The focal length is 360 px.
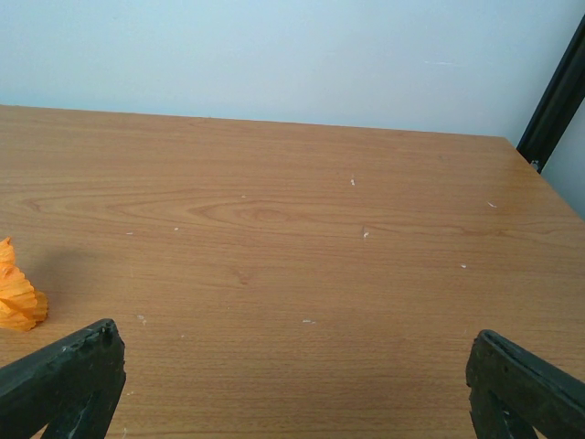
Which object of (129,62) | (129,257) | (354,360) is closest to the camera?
(354,360)

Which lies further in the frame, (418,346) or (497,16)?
(497,16)

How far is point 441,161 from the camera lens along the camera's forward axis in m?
0.398

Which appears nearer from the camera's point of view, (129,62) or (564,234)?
(564,234)

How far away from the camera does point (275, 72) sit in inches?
16.69

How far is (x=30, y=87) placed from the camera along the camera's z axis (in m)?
0.447

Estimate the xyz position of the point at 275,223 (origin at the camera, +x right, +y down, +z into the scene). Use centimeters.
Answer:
(-1.4, 0.5, 29.7)

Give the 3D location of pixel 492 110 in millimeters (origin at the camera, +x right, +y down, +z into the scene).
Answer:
(249, -134, 441)

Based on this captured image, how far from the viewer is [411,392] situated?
194mm

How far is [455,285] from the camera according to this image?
0.256m

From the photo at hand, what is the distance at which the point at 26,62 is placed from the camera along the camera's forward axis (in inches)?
16.87

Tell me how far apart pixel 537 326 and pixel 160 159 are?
35.0cm

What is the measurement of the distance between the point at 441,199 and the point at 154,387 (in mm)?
285

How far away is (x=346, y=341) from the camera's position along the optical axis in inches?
8.49

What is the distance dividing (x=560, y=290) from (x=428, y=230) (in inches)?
3.99

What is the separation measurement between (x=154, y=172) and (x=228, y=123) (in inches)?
5.09

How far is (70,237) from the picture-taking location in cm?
27.0

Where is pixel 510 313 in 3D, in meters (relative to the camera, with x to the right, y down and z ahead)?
(0.147, 0.064, 0.239)

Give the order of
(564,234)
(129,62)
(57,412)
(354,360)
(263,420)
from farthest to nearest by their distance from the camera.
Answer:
(129,62) > (564,234) > (354,360) > (263,420) > (57,412)

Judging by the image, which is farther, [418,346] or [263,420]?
[418,346]

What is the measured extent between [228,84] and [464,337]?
0.368 metres

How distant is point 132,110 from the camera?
45.9cm
